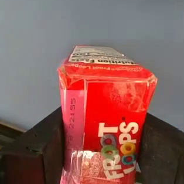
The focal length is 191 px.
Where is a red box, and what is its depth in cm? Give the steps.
Position in the image: (106, 119)
Opposite edges: (63, 114), (146, 114)
Apparent span = 146 - 63 = 83 px
True span ~ 3.4 cm
Distance = focal length * true span / apparent span = 191 * 3.4 / 83 = 7.8 cm
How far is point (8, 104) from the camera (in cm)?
22.4
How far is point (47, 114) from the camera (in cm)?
22.6
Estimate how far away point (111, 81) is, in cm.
7.1
